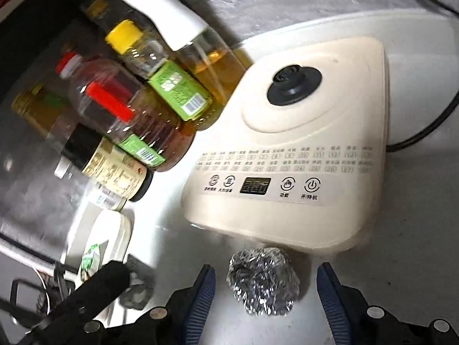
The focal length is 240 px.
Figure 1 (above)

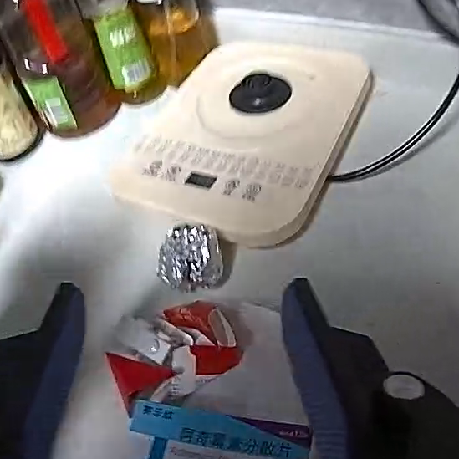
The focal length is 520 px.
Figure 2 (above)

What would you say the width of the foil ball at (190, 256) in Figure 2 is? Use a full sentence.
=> The span of the foil ball at (190, 256) in Figure 2 from edge to edge is 0.044 metres.
